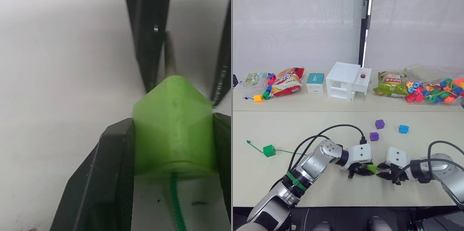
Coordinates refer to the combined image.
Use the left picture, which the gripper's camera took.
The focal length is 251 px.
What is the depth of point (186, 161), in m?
0.07
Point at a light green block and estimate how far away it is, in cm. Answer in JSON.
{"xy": [173, 128], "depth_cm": 7.7}
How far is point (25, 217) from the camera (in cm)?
8.5
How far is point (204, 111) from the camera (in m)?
0.09
